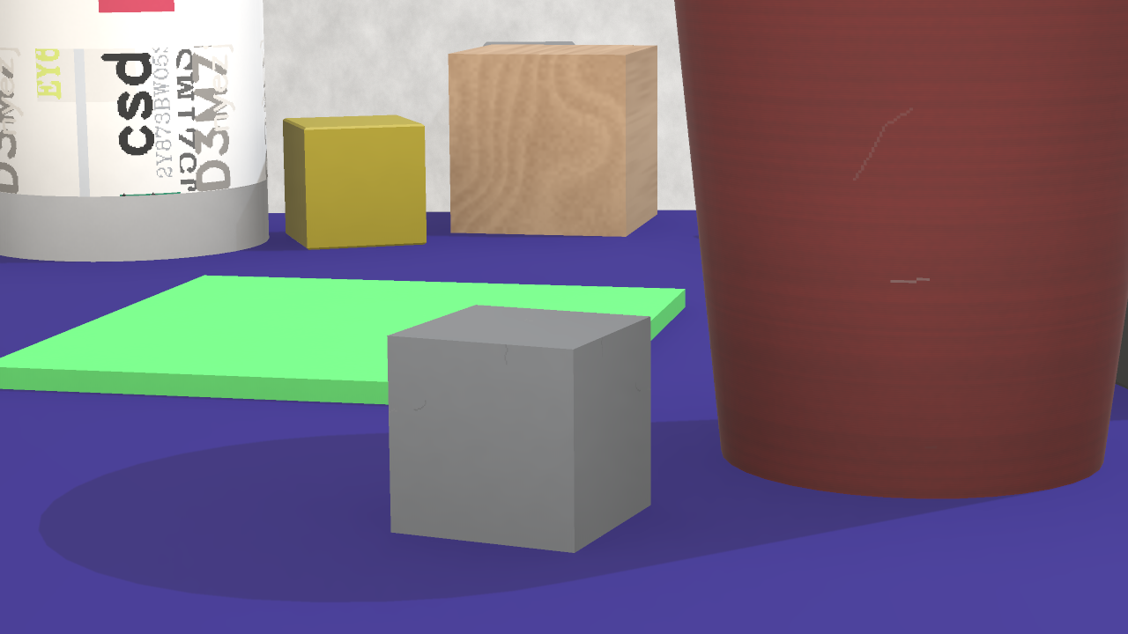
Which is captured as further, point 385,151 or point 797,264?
point 385,151

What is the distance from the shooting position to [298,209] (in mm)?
551

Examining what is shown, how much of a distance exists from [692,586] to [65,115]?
0.295m

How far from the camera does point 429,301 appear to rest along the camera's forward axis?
17.50 inches

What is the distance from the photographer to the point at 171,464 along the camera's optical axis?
0.328 meters

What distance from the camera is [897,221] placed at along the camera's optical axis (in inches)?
11.64

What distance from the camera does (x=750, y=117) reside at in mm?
303

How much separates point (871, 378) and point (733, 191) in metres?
0.031

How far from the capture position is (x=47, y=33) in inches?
20.41

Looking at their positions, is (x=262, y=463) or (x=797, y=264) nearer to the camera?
(x=797, y=264)

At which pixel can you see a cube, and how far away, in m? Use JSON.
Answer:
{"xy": [552, 139], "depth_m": 0.562}

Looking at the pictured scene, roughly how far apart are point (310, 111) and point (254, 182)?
3035 millimetres

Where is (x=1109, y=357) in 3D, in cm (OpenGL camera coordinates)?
(7.5, -0.5, -31.4)

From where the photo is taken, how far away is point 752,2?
11.74 inches

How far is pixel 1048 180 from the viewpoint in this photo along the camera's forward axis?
0.296 metres

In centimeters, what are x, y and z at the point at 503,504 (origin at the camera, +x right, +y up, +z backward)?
(-0.7, -2.3, -28.3)

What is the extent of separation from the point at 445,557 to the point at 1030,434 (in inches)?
3.24
